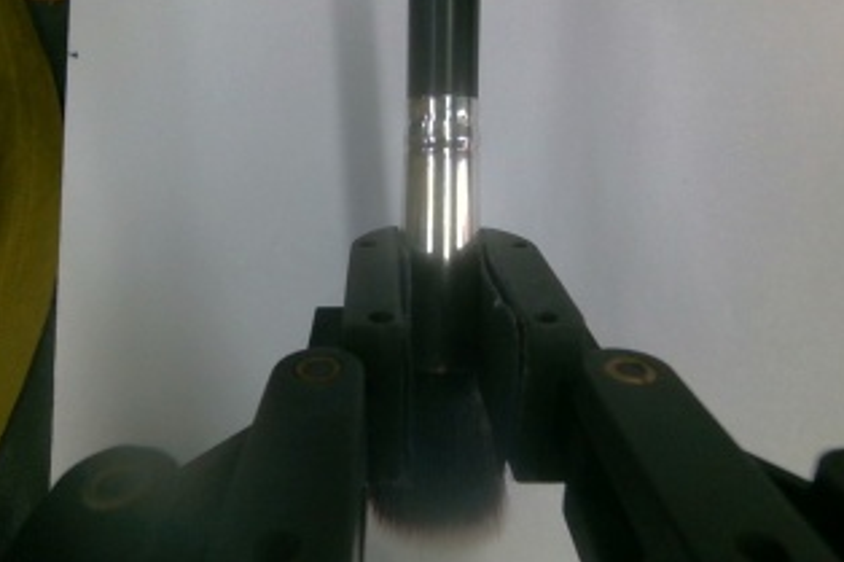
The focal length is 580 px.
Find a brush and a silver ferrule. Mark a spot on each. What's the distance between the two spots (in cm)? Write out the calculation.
Brush: at (444, 496), depth ~ 8.9 cm
Silver ferrule: at (439, 221), depth ~ 8.5 cm
Offset across the image ~ 4.2 cm
Depth offset = 8.9 - 8.5 = 0.4 cm
Distance = sqrt(offset across the image**2 + depth offset**2) = sqrt(4.2**2 + 0.4**2) = 4.2 cm
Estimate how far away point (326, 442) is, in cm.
5.7
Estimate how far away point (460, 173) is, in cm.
8.4
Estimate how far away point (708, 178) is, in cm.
16.1
